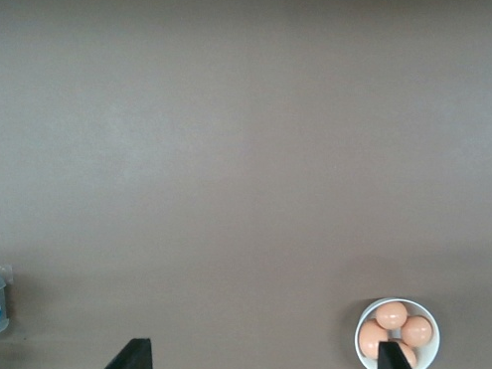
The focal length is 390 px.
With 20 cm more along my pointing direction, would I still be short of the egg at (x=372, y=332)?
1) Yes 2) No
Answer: 1
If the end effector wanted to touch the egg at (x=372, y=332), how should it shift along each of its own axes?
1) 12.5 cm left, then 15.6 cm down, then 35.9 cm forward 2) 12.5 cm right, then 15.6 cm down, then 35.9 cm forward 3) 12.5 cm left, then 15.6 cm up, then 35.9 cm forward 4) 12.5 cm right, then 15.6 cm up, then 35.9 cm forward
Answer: 2
